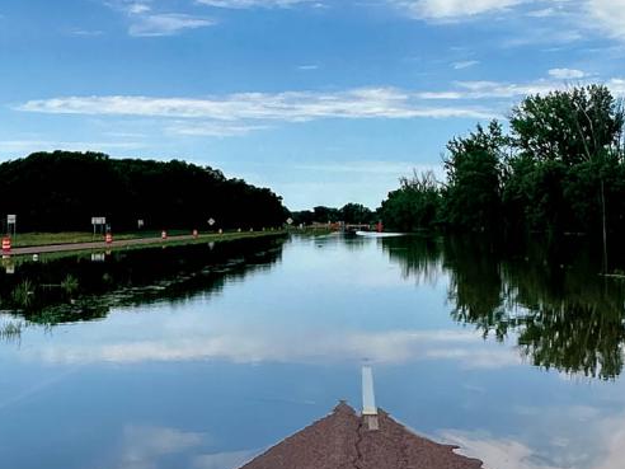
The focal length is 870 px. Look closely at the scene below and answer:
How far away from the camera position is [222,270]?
4106 centimetres

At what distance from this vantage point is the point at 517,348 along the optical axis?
16.0 m

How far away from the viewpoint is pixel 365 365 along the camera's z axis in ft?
48.0

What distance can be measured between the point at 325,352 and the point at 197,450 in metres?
7.09

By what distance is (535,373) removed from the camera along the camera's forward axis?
13581 mm

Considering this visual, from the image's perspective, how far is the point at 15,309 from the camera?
22358mm

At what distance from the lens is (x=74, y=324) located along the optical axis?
19.4m

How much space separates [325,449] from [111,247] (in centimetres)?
5981

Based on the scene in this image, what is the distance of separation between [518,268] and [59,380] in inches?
1243

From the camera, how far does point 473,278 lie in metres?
35.2

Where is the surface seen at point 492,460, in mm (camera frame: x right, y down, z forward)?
(1807, 2275, 8555)

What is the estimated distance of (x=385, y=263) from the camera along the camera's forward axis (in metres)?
48.8

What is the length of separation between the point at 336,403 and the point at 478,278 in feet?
80.7

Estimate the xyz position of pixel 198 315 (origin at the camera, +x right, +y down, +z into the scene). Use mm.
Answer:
(-2799, 2050, 21757)

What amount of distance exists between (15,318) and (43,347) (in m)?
4.73

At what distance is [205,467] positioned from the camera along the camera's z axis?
27.8 ft

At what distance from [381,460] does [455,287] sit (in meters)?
23.1

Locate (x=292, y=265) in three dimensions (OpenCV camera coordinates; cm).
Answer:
(-102, 172, 4744)
